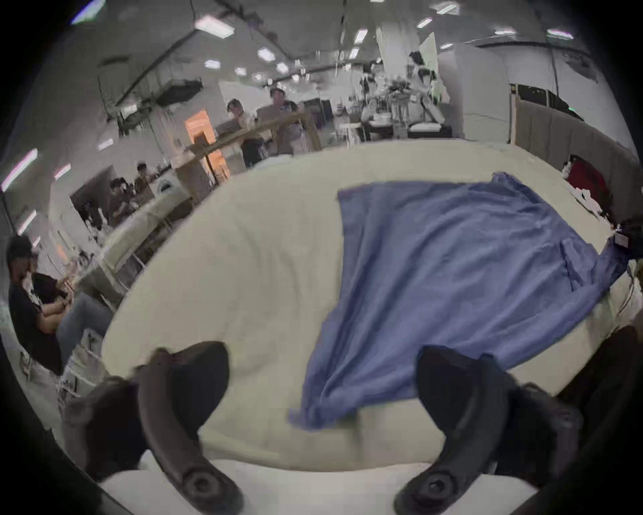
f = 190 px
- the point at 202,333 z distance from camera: 0.27m
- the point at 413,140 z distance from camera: 0.85m
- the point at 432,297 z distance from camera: 0.22m
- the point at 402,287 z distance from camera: 0.25m
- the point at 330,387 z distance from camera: 0.17m
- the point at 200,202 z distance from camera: 2.07m
